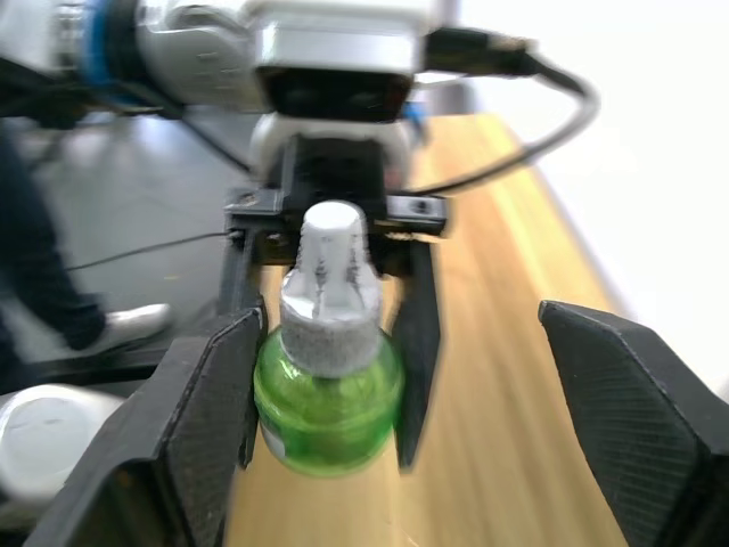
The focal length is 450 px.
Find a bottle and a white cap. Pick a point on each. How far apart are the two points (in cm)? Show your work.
Bottle: at (330, 375), depth: about 10.7 cm
White cap: at (333, 291), depth: about 10.0 cm
Difference across the image: about 2.1 cm
Depth difference = 10.7 - 10.0 = 0.7 cm
Total distance = sqrt(difference across the image^2 + depth difference^2) = sqrt(2.1^2 + 0.7^2) = 2.2 cm
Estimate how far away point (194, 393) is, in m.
0.066
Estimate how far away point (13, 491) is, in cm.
29.2
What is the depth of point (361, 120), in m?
0.138
